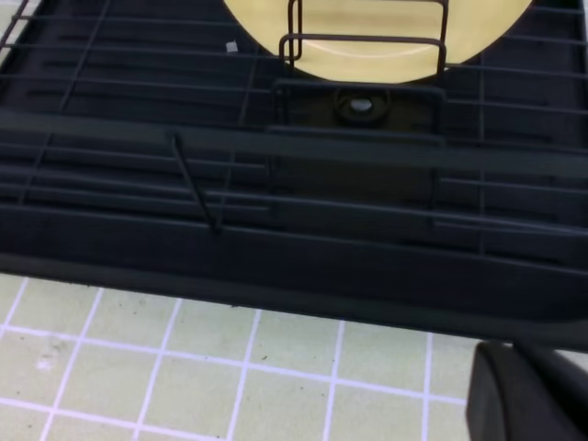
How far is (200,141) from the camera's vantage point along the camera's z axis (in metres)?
0.25

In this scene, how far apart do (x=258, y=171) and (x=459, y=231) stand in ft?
0.45

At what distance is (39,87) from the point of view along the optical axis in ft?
1.39

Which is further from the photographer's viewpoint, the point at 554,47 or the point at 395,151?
the point at 554,47

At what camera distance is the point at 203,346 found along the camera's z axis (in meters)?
0.33

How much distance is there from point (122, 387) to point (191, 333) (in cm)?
4.8

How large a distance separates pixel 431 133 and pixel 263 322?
0.17 meters

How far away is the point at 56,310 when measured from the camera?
1.127ft

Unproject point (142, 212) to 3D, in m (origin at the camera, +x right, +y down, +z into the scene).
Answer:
(-0.092, -0.016, 0.367)

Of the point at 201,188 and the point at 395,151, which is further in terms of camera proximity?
the point at 201,188

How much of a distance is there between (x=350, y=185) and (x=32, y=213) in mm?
210

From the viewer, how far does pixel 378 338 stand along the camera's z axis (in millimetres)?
325

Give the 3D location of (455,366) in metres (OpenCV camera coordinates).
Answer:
(0.096, 0.072, 0.314)

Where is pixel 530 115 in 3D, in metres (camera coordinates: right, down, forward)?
(0.169, -0.083, 0.387)

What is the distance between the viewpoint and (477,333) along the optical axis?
320 mm

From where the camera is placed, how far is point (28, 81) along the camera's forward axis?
428mm

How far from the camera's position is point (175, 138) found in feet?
0.81

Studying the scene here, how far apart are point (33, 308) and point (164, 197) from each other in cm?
10.6

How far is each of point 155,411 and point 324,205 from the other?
16.0 centimetres

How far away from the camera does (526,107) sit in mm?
386
